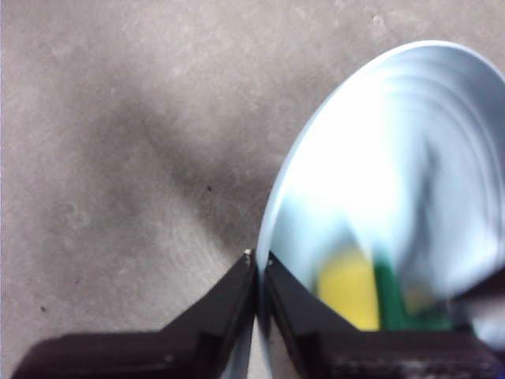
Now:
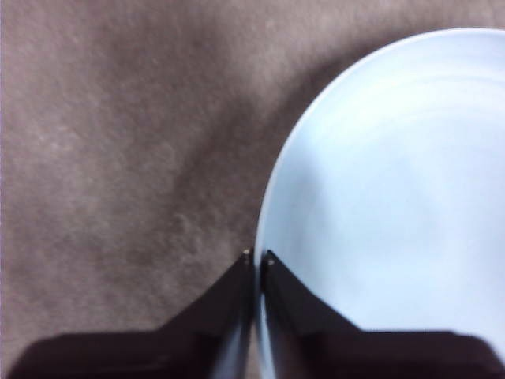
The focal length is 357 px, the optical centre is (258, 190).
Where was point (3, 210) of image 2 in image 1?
out of view
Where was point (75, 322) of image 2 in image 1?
[8, 283]
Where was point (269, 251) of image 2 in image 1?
on the gripper
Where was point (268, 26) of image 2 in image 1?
[109, 93]
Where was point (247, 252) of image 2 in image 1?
on the gripper
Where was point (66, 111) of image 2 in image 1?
out of view
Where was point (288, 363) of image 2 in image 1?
on the gripper
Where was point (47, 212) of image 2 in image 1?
out of view
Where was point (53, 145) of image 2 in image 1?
out of view
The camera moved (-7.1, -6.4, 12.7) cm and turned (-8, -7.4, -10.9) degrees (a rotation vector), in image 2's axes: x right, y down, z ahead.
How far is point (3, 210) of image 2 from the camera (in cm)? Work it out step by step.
Match in image 1: out of view, so can't triangulate
Estimated depth: about 16.8 cm
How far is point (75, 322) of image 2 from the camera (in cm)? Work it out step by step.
Match in image 1: (8, 283)
Lens distortion: small
Corrected for the turn = (8, 283) rotated by (8, 7.4, 10.9) degrees = (67, 187)
Disparity in y = 187 - 322 = -135 px
Pixels from centre = 187 - 190 = -3 px
Depth = (focal length * move down - pixels from centre * move ahead) / disparity = (357 * (-6.4) - (-3) * 12.7) / (-135) = (-2284.8 - (-38.1)) / (-135) = -2246.7 / (-135) = 16.6 cm
